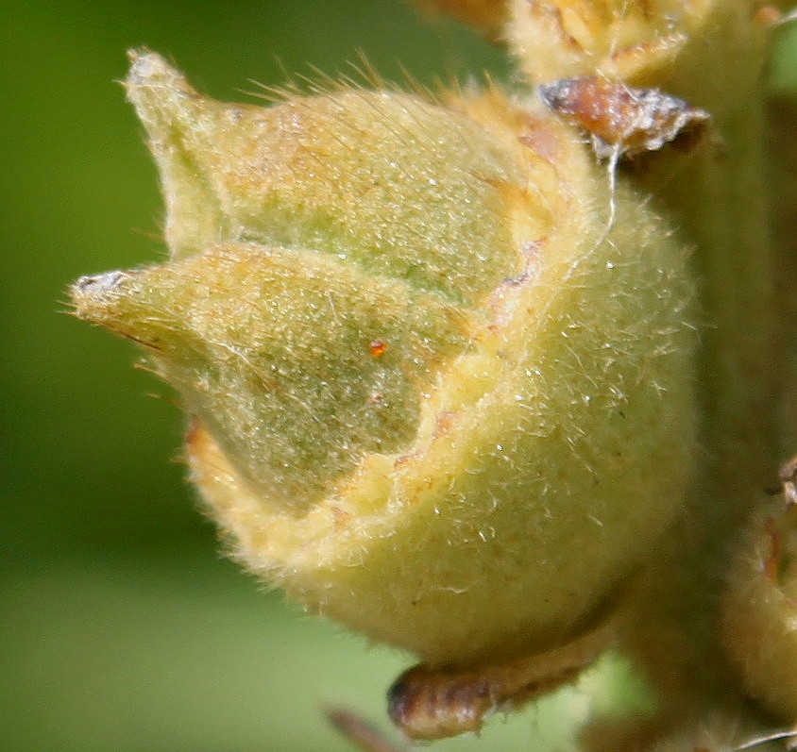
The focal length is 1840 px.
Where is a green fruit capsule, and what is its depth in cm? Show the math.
Location: (416, 359)
Endpoints: (133, 57), (624, 580)
Span in the image = sqrt((624 - 133)**2 + (580 - 57)**2) = 717 px
True span ~ 1.2 cm
Distance from the camera = focal length * true span / span in the image = 1840 * 1.2 / 717 = 3.1 cm
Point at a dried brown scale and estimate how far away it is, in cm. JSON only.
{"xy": [485, 687], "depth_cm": 3.3}
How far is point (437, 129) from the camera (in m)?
0.032
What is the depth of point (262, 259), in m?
0.031
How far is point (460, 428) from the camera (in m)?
0.030
